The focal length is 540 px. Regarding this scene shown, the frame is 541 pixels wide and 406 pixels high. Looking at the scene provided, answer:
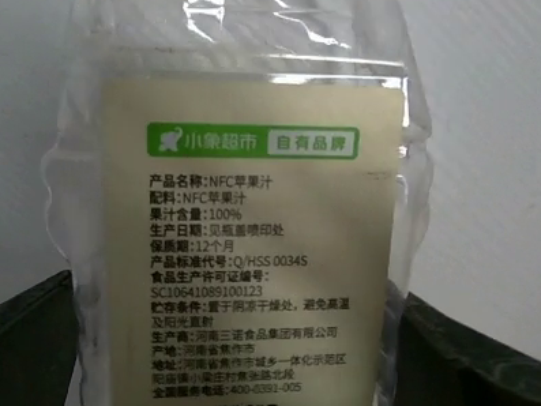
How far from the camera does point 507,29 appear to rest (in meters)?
0.179

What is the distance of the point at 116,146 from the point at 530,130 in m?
0.150

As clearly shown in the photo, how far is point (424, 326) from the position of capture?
104 mm

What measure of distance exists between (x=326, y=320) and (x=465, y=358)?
1.18 inches

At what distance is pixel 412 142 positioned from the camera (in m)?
0.182

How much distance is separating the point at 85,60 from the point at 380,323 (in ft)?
0.360

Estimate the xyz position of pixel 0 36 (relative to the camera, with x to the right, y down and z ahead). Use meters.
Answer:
(-0.077, -0.048, 0.150)

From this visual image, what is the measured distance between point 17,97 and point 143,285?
0.086 metres

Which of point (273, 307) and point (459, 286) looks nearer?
point (273, 307)

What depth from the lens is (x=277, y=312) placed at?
10.7 centimetres

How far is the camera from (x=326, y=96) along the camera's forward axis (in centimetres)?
10.1

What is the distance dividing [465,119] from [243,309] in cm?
11.6

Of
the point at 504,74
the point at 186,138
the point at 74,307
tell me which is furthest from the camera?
the point at 504,74

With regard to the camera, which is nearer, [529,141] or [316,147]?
[316,147]

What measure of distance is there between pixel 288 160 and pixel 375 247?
25 millimetres

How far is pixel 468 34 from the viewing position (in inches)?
6.96

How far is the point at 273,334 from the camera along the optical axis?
0.353 feet

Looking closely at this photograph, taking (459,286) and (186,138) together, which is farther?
(459,286)

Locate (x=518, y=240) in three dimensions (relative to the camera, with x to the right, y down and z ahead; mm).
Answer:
(90, 14, 199)

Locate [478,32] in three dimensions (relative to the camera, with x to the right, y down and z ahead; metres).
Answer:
(0.067, -0.055, 0.177)

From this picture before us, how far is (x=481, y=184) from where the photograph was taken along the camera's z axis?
0.190m

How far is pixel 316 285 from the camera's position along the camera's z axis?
0.108 metres

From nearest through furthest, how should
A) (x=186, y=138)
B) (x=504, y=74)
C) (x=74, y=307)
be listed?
(x=186, y=138)
(x=74, y=307)
(x=504, y=74)
